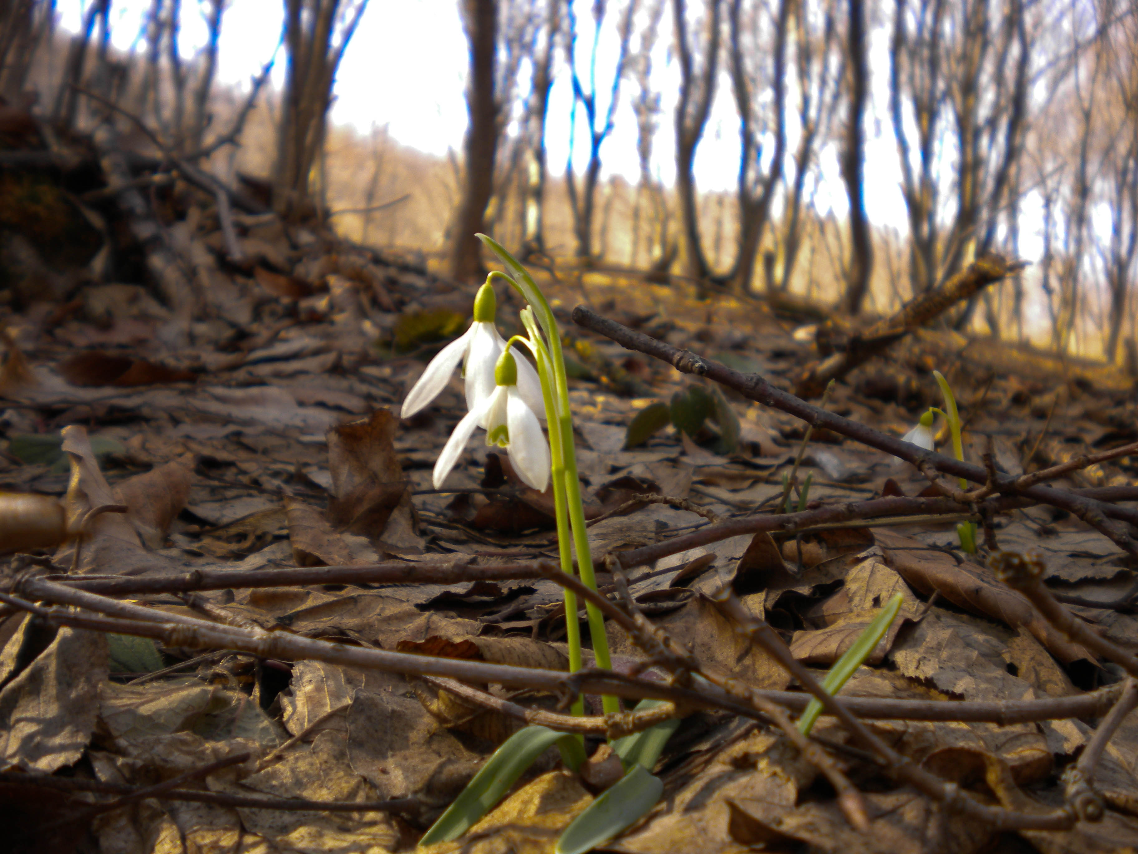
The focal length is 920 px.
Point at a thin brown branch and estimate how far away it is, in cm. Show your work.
Pixel: (876, 743)
Endpoints: (712, 599), (1064, 828)
Size in pixels = √((1064 − 712)² + (828 − 599)²) = 420 px
True size ≈ 9.1 cm
Distance = focal length × true size / size in pixels = 920 × 9.1 / 420 = 19.9 cm
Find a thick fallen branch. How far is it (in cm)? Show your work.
Pixel: (906, 321)
Endpoints: (795, 390), (1024, 262)
Size in pixels = √((1024 − 795)² + (390 − 262)²) = 262 px
True size ≈ 16.1 cm
Distance = focal length × true size / size in pixels = 920 × 16.1 / 262 = 56.5 cm
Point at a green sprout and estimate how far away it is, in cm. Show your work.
Pixel: (957, 451)
Endpoints: (939, 371), (971, 553)
Size in pixels = √((971 − 939)² + (553 − 371)²) = 185 px
True size ≈ 7.2 cm
Distance = focal length × true size / size in pixels = 920 × 7.2 / 185 = 35.8 cm
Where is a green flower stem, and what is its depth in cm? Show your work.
Pixel: (567, 450)
Endpoints: (492, 238), (615, 709)
Size in pixels = √((615 − 492)² + (709 − 238)²) = 487 px
True size ≈ 13.0 cm
Distance = focal length × true size / size in pixels = 920 × 13.0 / 487 = 24.6 cm
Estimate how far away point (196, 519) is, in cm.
40.6
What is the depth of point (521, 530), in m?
0.41
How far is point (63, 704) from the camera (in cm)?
26.0
